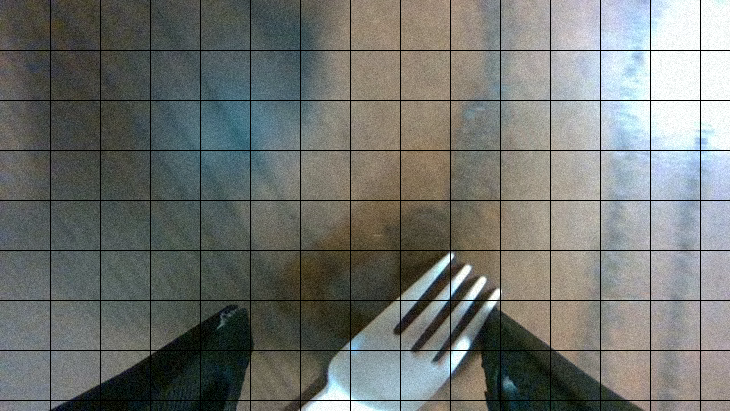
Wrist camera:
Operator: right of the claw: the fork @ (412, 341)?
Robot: yes
